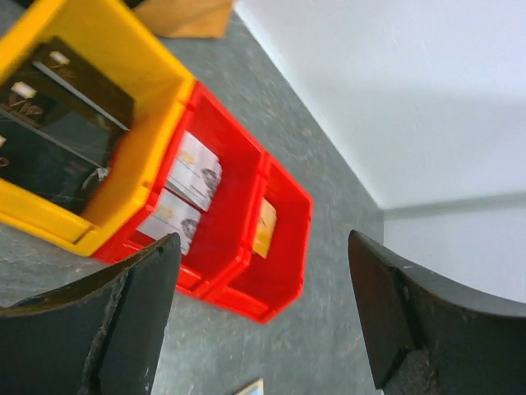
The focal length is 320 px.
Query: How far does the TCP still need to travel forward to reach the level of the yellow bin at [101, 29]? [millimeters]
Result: 194 mm
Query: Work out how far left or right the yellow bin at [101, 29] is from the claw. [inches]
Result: 5.3 in left
